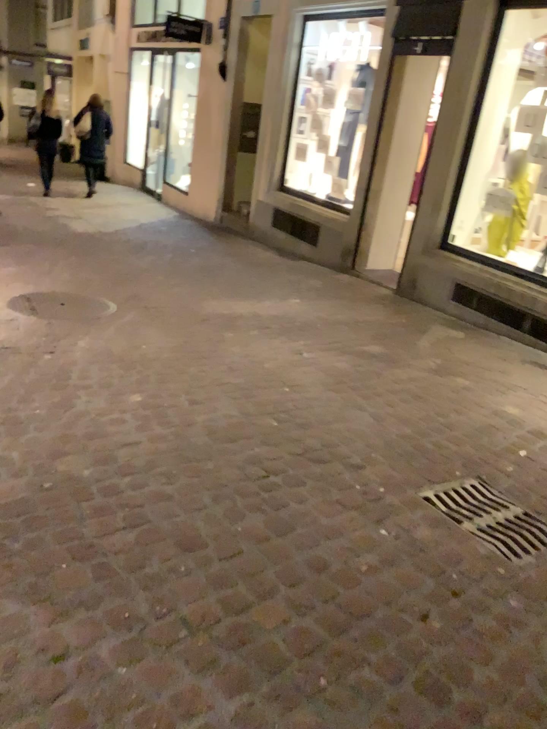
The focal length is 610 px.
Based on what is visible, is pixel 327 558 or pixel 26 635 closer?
pixel 26 635

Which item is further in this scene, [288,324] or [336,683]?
[288,324]

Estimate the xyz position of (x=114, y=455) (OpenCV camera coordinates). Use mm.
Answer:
(-624, 390, 2391)

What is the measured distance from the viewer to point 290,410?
304 centimetres

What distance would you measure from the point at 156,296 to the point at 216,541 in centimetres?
298

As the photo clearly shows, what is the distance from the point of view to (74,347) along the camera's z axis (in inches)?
136

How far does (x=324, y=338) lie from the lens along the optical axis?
4.20 meters

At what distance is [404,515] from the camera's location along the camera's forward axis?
2295mm

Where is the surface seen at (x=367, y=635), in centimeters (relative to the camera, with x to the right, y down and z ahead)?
(27, 78, 170)

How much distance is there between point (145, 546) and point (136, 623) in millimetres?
315

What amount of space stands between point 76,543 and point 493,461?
186 cm

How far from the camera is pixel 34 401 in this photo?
273 cm

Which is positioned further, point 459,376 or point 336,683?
point 459,376

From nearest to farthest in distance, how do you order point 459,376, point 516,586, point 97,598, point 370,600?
1. point 97,598
2. point 370,600
3. point 516,586
4. point 459,376

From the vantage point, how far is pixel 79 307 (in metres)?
4.17

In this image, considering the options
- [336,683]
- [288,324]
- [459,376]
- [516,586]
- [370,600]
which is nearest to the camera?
[336,683]

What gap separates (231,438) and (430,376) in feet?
5.18

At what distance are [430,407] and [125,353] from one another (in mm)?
1726

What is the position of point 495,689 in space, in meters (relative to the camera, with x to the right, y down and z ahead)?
(0.58, 0.86, 1.58)

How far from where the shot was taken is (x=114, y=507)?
6.84 ft

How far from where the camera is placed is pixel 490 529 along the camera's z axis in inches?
89.6

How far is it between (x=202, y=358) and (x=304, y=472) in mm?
1280

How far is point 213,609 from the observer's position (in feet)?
5.62
